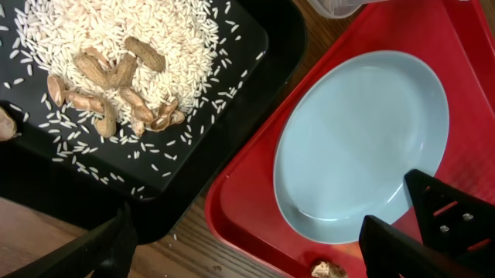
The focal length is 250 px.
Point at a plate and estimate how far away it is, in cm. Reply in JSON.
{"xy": [365, 133], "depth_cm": 23.9}
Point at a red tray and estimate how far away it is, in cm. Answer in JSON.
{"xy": [435, 29], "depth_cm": 22.5}
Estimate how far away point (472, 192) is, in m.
0.320
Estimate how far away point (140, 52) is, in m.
0.155
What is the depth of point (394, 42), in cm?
21.7
